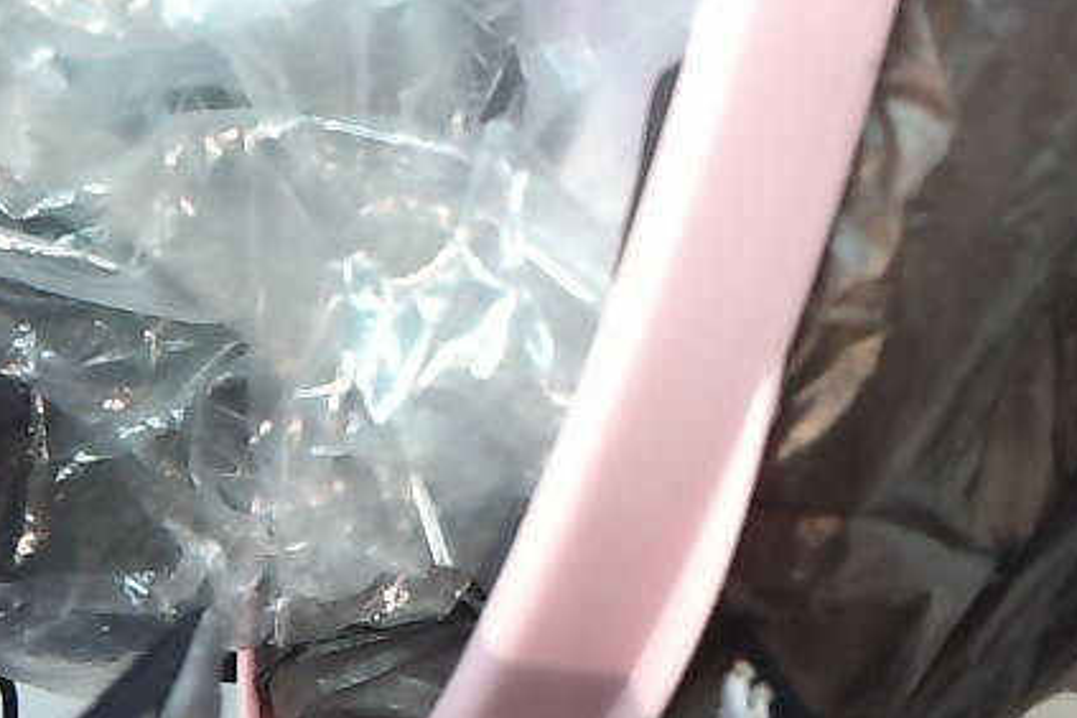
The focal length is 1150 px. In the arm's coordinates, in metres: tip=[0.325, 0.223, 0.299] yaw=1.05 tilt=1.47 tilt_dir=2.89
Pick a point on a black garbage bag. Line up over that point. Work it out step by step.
Black garbage bag: at (1070, 171)
Spot straight below the gripper: (537, 655)
Offset right in the image ~ 0.041 m
Offset up in the image ~ 0.031 m
Image right, in the arm's axes = (cos(yaw), sin(yaw)) = (cos(1.05), sin(1.05)) = (0.498, 0.867)
Image up, in the arm's axes = (-sin(yaw), cos(yaw)) = (-0.867, 0.498)
Move = offset right * image right + offset up * image up = 0.041 * (0.498, 0.867) + 0.031 * (-0.867, 0.498) = (-0.006, 0.051) m
Target = tip + move = (0.325, 0.223) + (-0.006, 0.051) = (0.319, 0.274) m
Length of the move = sqrt((-0.006)**2 + 0.051**2) = 0.051 m
Lined up before the move (within 0.02 m)? 0.051 >= 0.02, so no
